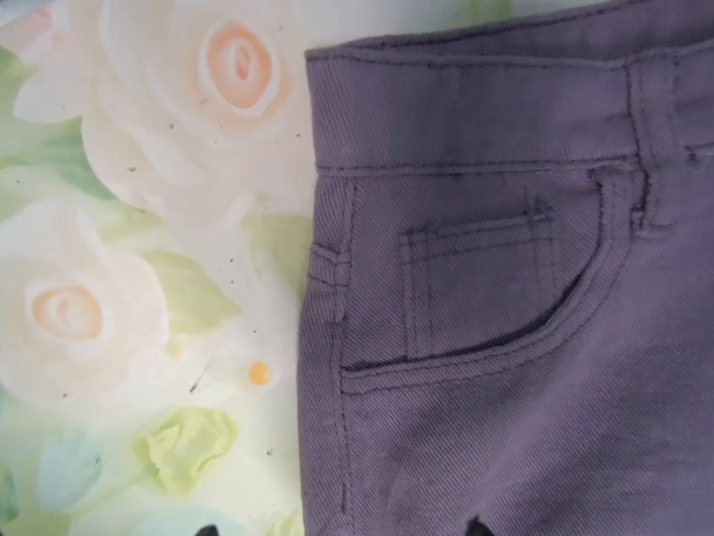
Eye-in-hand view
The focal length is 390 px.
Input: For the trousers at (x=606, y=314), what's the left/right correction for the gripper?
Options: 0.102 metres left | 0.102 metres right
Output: 0.102 metres right
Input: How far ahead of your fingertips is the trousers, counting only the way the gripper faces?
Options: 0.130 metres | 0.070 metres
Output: 0.070 metres
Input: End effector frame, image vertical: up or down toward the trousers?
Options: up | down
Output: up
